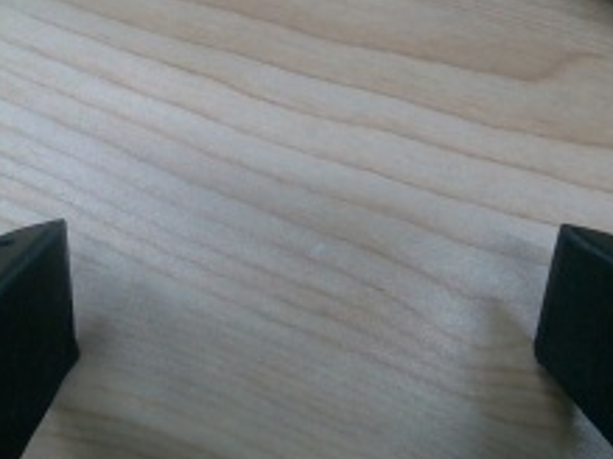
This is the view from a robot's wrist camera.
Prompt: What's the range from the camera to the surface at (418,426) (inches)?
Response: The camera is 3.8 in from the surface at (418,426).

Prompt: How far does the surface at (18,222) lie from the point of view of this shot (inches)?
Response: The camera is 4.3 in from the surface at (18,222).

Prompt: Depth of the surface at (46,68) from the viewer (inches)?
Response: That's 5.0 in.

